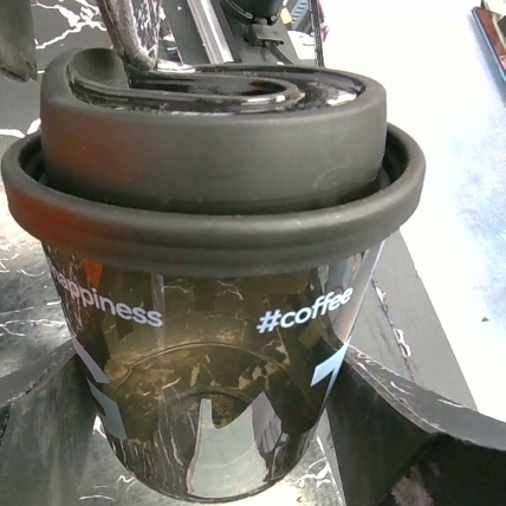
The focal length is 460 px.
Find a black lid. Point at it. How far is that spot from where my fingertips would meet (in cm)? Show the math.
Where the fingertips would meet: at (215, 348), depth ≈ 14.9 cm
Black lid: at (179, 142), depth ≈ 7.0 cm
Forward = object depth - fingertip depth = 7.0 - 14.9 = -7.9 cm
Right of the fingertips ≈ -0.5 cm
Down from the fingertips ≈ -4.1 cm
Distance = sqrt(forward^2 + right^2 + down^2) = sqrt((-7.9)^2 + (-0.5)^2 + (-4.1)^2) = 8.9 cm
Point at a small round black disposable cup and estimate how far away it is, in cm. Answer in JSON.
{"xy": [211, 331], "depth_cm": 8.6}
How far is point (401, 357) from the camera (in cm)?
38.5
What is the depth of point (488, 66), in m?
0.613
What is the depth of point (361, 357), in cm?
12.3
